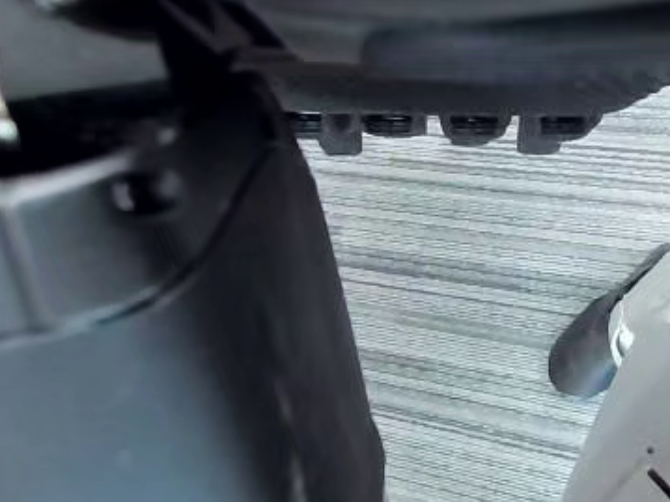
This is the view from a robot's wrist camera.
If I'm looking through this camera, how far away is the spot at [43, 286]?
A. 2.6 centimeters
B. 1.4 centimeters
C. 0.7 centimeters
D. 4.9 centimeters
D. 4.9 centimeters
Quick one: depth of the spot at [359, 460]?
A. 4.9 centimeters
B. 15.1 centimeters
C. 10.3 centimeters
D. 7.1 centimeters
D. 7.1 centimeters
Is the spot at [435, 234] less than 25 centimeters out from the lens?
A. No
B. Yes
A. No
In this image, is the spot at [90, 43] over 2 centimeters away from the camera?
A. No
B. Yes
B. Yes
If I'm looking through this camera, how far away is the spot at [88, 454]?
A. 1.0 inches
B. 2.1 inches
B. 2.1 inches
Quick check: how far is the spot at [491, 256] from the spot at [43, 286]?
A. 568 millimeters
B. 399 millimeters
A. 568 millimeters
